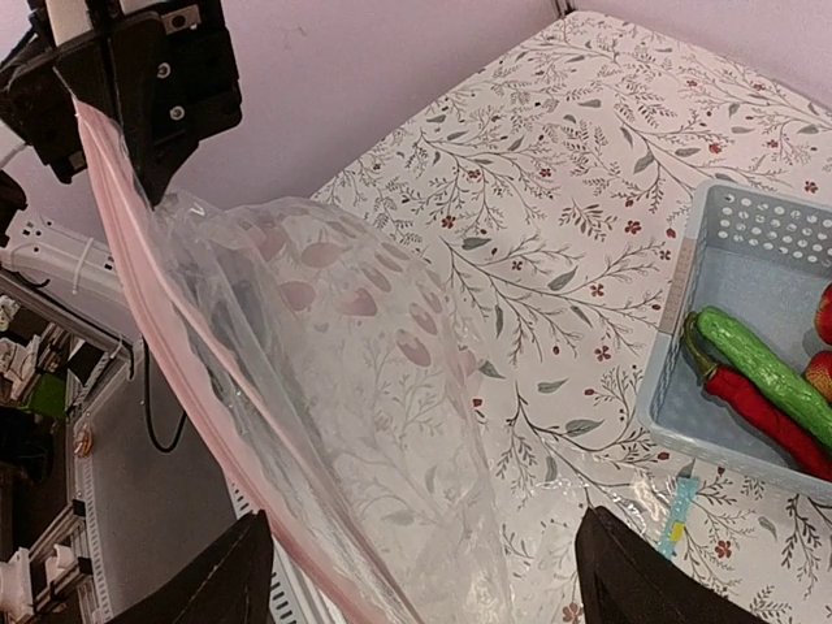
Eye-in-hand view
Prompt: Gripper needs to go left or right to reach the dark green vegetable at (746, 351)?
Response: Going by the photo, right.

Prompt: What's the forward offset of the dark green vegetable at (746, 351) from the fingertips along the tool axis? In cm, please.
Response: Around 16.5 cm forward.

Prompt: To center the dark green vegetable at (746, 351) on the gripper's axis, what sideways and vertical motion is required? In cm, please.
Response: The gripper should go 24.5 cm to the right and 5.5 cm down.

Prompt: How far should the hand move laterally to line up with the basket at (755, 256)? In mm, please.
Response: I'd say 303 mm to the right.

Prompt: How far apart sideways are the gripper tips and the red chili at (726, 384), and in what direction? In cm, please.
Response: Something like 23.2 cm to the right.

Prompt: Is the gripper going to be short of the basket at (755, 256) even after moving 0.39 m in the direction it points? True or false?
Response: false

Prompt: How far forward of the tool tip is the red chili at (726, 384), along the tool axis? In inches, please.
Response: 6.4 in ahead.

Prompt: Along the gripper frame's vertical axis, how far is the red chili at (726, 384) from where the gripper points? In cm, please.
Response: The up/down move of the end effector in its own frame that lines it up with the red chili at (726, 384) is 8.1 cm down.

